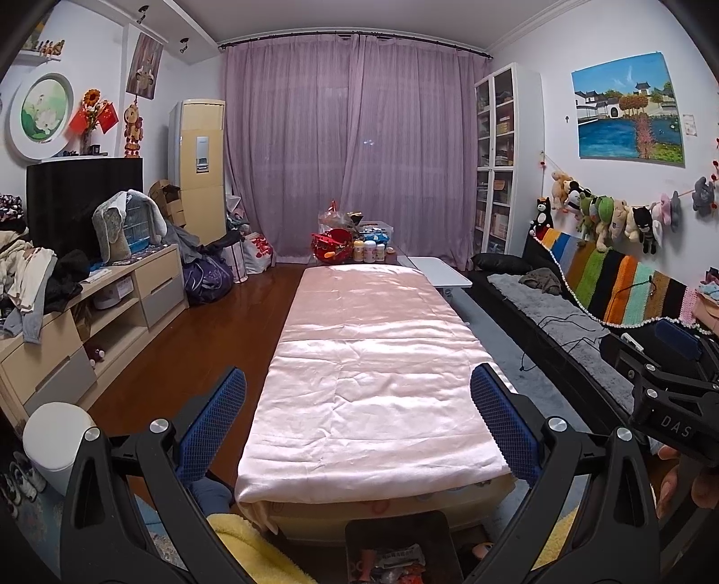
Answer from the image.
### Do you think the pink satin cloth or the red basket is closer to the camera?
The pink satin cloth.

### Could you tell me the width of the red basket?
0.200m.

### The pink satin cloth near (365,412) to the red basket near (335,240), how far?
1.055m.

